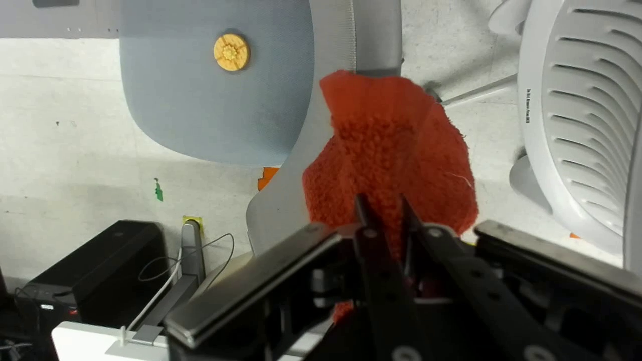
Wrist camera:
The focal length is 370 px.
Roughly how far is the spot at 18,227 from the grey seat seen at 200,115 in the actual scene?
roughly 137.8cm
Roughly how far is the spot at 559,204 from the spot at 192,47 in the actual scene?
roughly 75.1cm
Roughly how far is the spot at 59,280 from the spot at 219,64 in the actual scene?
roughly 87.5cm
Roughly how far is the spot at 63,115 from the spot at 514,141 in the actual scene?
roughly 158.7cm
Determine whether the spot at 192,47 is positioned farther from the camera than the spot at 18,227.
No
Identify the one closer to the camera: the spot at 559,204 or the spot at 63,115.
The spot at 559,204 is closer.
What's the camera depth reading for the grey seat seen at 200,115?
About 80.7cm.
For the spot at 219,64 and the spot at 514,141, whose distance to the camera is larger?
The spot at 514,141, by depth.
